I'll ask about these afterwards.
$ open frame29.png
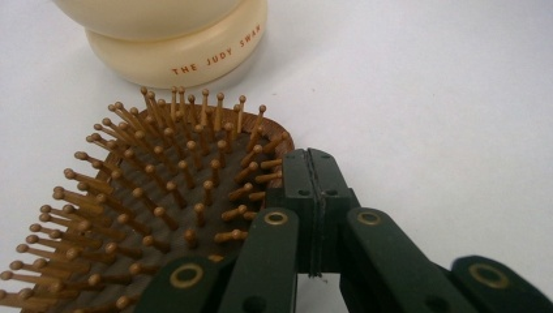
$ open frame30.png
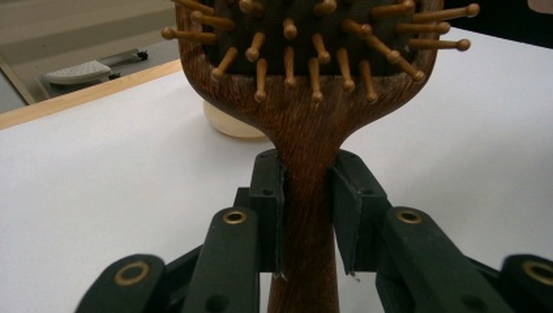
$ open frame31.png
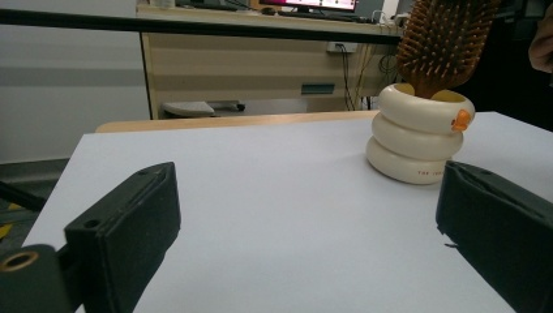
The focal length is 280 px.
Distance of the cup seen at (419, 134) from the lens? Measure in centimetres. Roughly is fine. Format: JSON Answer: {"result_cm": 30}
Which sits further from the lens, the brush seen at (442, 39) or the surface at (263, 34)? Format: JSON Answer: {"result": "surface at (263, 34)"}
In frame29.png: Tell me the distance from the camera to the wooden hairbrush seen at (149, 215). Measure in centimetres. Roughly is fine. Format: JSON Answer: {"result_cm": 10}
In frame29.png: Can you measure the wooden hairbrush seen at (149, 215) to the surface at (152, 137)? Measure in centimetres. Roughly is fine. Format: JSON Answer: {"result_cm": 4}
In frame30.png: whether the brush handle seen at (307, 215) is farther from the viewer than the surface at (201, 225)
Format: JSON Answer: {"result": false}
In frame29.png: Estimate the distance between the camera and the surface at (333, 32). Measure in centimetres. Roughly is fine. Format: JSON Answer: {"result_cm": 18}
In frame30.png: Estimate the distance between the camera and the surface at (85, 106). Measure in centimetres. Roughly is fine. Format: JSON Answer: {"result_cm": 35}
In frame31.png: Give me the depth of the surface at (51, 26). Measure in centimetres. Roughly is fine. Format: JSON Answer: {"result_cm": 84}
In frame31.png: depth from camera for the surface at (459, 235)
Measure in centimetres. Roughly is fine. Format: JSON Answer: {"result_cm": 8}
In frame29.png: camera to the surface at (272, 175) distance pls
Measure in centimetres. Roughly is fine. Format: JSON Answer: {"result_cm": 10}
